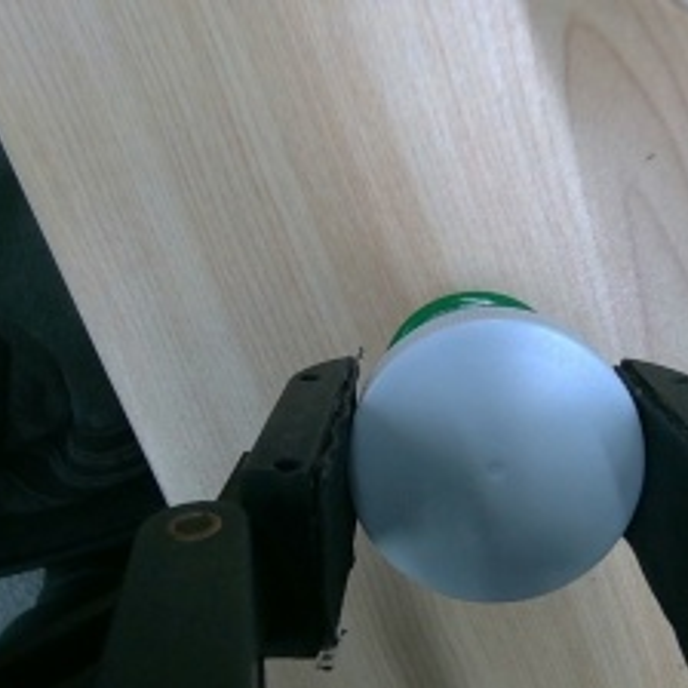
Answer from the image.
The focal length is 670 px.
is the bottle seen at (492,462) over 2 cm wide yep
